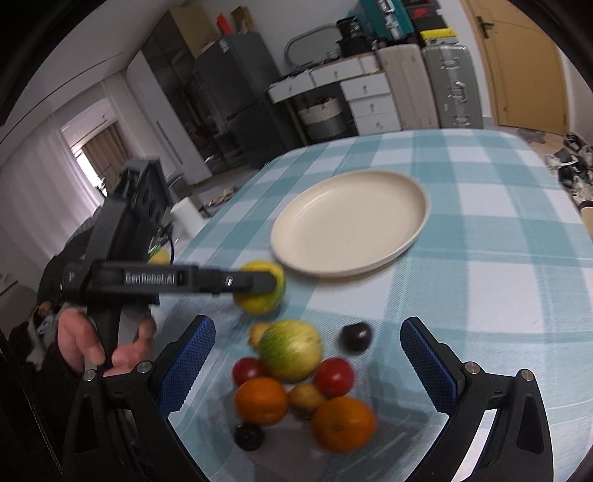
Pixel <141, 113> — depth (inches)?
90.7 inches.
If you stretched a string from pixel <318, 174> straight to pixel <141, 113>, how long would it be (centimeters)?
They're about 380.8 centimeters apart.
